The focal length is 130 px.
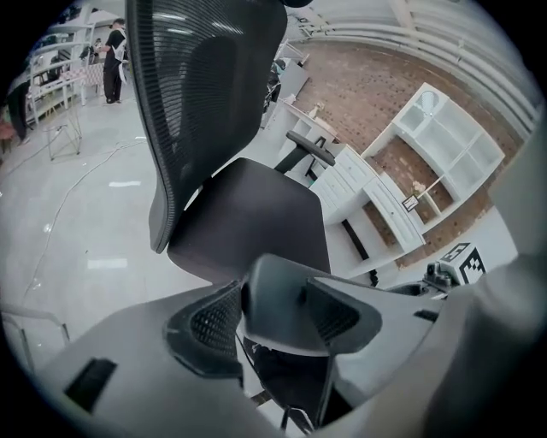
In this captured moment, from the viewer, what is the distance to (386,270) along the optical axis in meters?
1.201

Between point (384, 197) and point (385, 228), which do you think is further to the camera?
point (385, 228)

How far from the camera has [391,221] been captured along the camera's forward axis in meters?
0.765

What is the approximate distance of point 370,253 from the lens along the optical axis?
1414 millimetres

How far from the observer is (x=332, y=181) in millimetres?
1145

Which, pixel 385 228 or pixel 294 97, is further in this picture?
pixel 294 97

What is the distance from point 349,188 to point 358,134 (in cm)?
110.2

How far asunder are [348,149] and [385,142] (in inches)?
27.08

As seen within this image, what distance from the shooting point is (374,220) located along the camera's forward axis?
1.368 meters

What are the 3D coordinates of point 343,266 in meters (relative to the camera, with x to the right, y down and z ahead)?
(0.739, 0.529, 1.249)

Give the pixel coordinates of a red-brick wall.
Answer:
[368,94]

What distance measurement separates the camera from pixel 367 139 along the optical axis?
4.368 ft

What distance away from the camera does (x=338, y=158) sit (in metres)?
1.071

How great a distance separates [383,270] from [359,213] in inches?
30.99

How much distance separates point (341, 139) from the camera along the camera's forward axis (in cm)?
163.1

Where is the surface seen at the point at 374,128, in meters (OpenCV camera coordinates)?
(1.302, -1.152, 1.231)

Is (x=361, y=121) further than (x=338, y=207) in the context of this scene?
Yes

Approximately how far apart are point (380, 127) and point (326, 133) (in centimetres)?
72.6
